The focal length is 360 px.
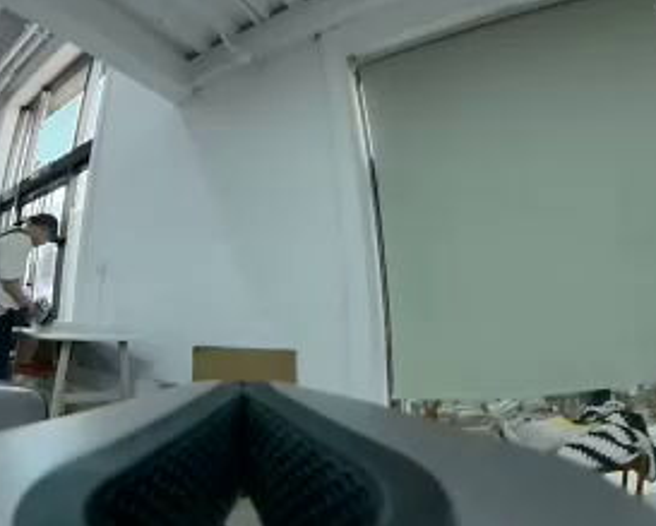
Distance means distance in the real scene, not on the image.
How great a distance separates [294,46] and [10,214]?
5181 millimetres

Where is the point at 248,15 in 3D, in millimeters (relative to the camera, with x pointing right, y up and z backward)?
(-428, 1499, -1846)

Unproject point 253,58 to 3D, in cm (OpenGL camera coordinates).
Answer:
(-42.5, 126.8, -199.1)

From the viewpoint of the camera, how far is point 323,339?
168.4 cm

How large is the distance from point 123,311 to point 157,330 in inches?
15.26

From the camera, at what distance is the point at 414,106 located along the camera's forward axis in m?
1.805

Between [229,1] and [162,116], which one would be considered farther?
[162,116]

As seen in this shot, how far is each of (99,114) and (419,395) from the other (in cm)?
341.1

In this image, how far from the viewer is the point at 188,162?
2166mm

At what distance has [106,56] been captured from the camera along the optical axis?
1639mm

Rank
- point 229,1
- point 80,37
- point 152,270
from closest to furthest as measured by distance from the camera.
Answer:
point 80,37
point 229,1
point 152,270

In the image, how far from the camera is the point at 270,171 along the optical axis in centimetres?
190.4

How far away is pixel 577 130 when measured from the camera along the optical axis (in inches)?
58.07

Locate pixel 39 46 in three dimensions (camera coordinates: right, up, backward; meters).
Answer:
(-4.280, 3.238, -3.741)

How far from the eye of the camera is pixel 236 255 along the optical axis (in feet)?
6.328

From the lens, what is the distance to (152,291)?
7.082 ft

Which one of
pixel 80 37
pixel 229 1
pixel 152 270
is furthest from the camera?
pixel 152 270

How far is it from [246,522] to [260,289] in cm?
105.3

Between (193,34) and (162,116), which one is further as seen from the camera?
(162,116)

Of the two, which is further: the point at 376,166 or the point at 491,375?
the point at 376,166

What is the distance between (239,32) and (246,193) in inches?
43.06

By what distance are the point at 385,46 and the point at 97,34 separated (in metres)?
1.626

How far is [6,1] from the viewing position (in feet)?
3.378
